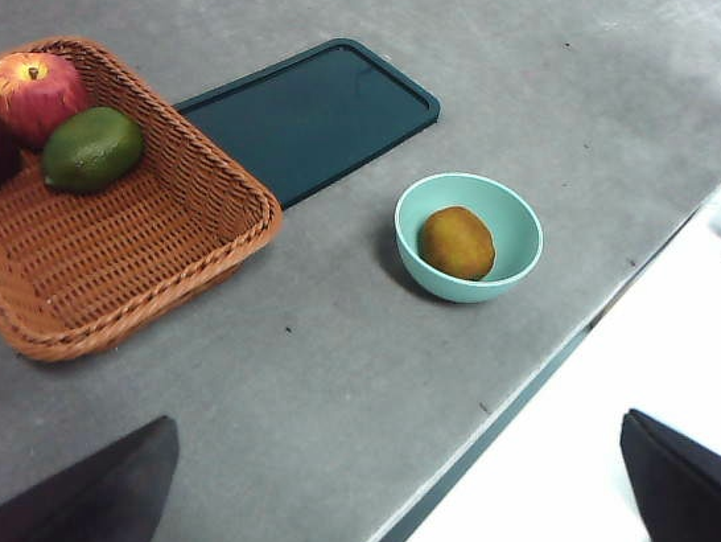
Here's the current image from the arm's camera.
> Of the two sideways gaps around the bowl at (511,218), is the gap to the left border the larger one?
Yes.
> For a person standing where the camera is and facing the same way, which hand, left or right, is farther from the square brown wicker basket at (70,271)?
Right.
